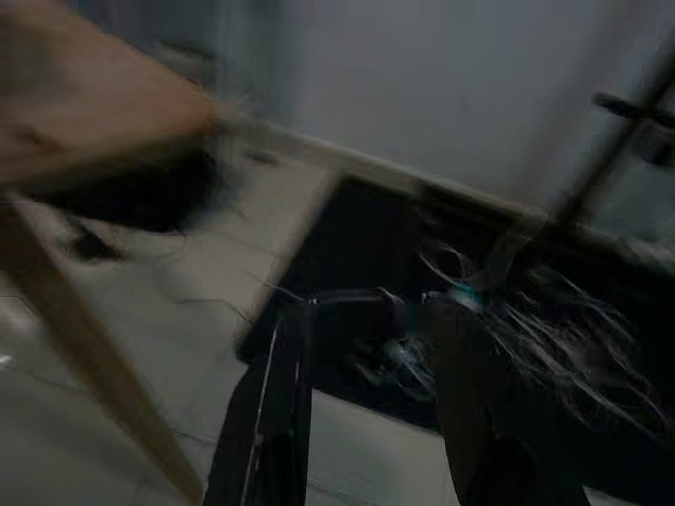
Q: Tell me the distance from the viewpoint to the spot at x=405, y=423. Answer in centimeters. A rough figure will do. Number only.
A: 89
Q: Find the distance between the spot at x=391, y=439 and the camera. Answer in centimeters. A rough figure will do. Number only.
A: 86
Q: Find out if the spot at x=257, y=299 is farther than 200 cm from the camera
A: no
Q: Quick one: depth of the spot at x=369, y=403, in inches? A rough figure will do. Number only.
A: 36
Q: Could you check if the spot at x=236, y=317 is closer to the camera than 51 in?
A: yes
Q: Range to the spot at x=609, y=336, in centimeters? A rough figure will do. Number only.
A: 115
